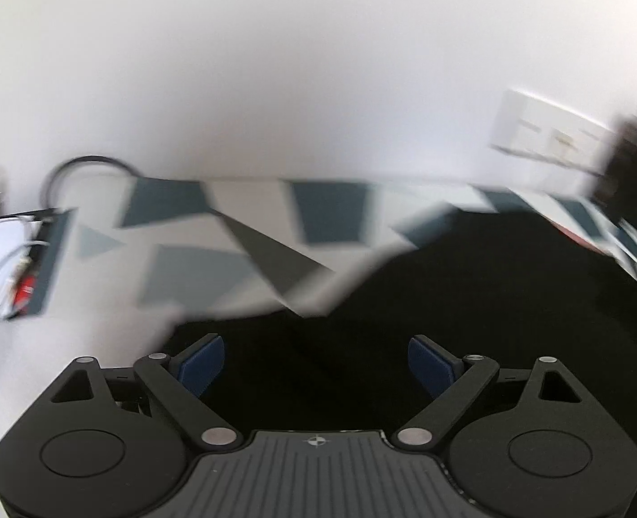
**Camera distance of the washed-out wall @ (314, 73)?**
30cm

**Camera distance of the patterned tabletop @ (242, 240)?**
28cm

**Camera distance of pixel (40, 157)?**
28cm

